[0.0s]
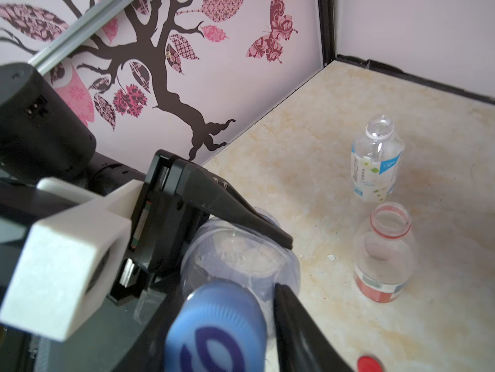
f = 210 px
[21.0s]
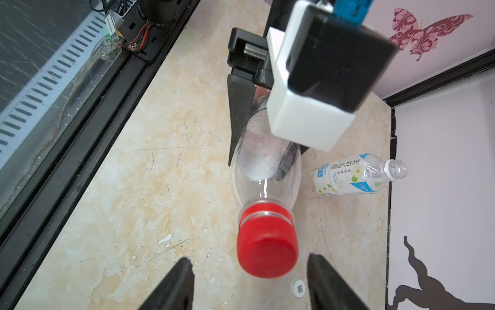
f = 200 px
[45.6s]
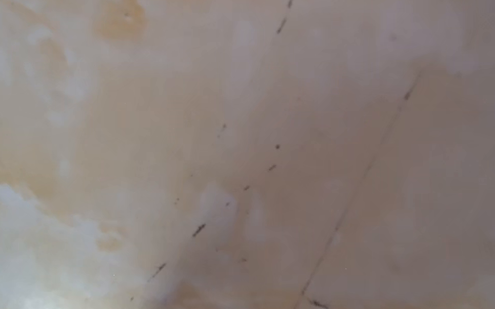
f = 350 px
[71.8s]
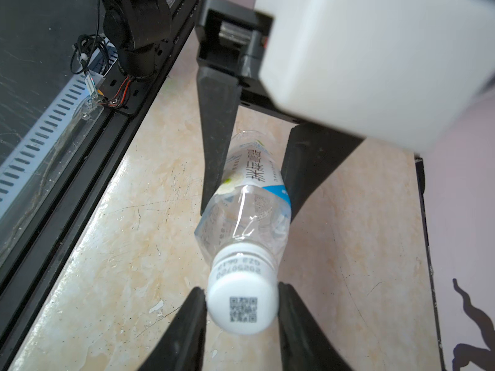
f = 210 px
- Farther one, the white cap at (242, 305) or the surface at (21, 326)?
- The surface at (21, 326).
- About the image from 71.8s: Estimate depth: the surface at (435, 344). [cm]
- 45.2 cm.
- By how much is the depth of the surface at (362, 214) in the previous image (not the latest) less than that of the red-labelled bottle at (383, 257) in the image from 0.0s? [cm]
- 14.7 cm.
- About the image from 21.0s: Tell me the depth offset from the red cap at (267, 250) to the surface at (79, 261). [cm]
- 18.0 cm.
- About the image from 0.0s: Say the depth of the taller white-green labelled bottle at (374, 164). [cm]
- 31.0 cm.
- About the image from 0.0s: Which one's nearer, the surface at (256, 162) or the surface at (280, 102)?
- The surface at (256, 162).
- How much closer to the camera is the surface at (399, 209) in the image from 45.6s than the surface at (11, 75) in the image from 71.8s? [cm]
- 21.4 cm.
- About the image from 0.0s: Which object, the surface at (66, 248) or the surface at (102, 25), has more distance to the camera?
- The surface at (102, 25).
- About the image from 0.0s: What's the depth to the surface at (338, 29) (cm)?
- 70.2 cm.
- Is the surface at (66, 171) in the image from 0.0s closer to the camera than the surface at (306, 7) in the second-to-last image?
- No.
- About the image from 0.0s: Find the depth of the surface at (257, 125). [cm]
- 69.9 cm.
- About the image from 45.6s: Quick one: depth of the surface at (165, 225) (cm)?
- 9.4 cm.
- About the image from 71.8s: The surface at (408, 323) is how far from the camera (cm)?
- 44.5 cm.
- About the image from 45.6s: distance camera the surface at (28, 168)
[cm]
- 8.8 cm.
